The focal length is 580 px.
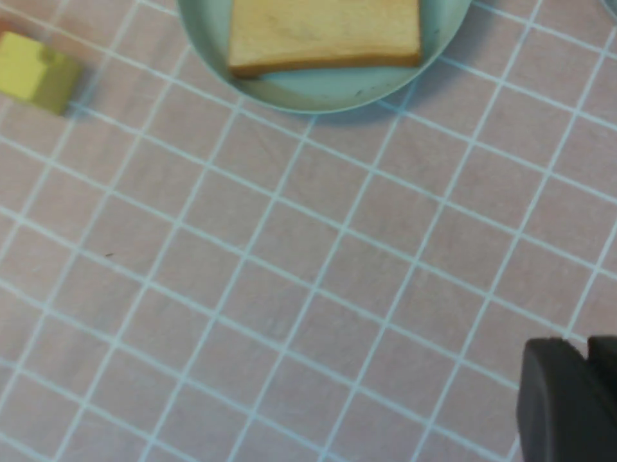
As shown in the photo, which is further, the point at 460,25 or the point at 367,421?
the point at 460,25

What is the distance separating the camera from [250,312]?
14.38 inches

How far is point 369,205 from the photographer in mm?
366

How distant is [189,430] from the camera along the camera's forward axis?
35.8 centimetres

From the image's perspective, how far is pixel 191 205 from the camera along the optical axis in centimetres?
38.4

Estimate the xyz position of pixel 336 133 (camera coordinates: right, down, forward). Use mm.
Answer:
(18, -63, 378)

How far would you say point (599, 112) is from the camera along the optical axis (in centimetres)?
35.4

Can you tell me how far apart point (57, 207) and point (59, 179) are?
0.062 ft

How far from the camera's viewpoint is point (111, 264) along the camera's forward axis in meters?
0.39

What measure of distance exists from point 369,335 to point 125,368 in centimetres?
15.4

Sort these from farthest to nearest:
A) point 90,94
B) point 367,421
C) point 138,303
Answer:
point 90,94
point 138,303
point 367,421

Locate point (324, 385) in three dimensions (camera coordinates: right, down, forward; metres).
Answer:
(0.010, 0.094, 0.351)

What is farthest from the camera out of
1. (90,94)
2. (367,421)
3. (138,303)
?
(90,94)

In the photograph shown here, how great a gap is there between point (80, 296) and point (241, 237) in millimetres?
111

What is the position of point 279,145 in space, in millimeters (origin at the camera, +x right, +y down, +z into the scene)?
(-19, -56, 383)

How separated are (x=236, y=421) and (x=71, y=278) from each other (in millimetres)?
142

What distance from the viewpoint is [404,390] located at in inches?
13.52

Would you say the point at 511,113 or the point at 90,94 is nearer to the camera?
the point at 511,113

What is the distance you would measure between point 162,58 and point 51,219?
0.430 feet

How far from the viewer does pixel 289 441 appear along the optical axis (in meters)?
0.35

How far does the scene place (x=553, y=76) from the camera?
363 mm

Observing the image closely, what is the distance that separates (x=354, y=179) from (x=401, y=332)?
0.330 ft

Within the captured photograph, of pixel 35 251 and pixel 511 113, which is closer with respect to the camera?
pixel 511 113
